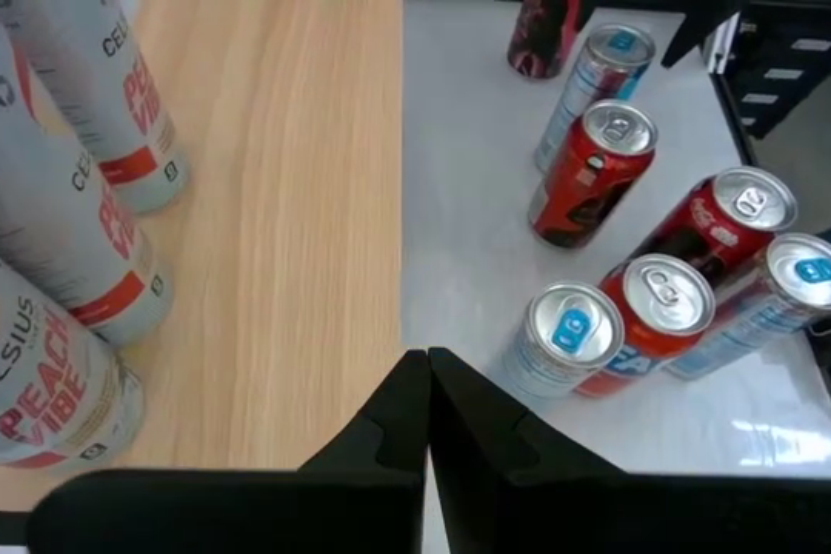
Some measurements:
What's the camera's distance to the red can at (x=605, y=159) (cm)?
From where the picture was taken, the red can at (x=605, y=159) is about 35.3 cm away.
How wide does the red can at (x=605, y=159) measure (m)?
Side to side, the width of the red can at (x=605, y=159) is about 0.056 m.
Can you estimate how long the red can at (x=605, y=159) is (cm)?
The physical length of the red can at (x=605, y=159) comes to roughly 12.4 cm.
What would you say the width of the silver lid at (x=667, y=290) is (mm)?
To grasp the silver lid at (x=667, y=290), the gripper must open about 54 mm.
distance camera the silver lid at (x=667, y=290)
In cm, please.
The range from the camera to the silver lid at (x=667, y=290) is 29.8 cm.
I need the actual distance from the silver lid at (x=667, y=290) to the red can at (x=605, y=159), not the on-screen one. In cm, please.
The distance from the silver lid at (x=667, y=290) to the red can at (x=605, y=159) is 10.8 cm.
